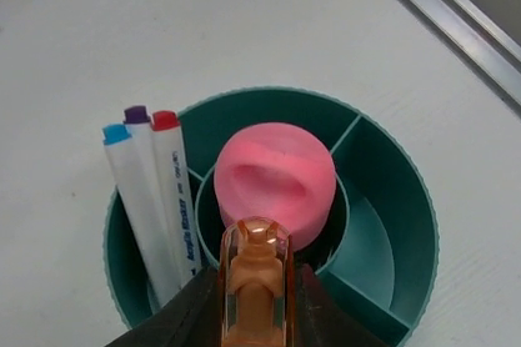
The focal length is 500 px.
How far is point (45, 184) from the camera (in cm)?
32.8
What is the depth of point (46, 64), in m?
0.360
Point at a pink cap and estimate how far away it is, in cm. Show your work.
Position in the image: (274, 171)
Opposite edges: (217, 159), (331, 201)
Size in pixels = sqrt((331 - 217)^2 + (201 - 159)^2) = 121 px
True size ≈ 4.0 cm
Depth = focal length * true size / size in pixels = 500 * 4.0 / 121 = 16.5 cm
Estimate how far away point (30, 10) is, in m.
0.377
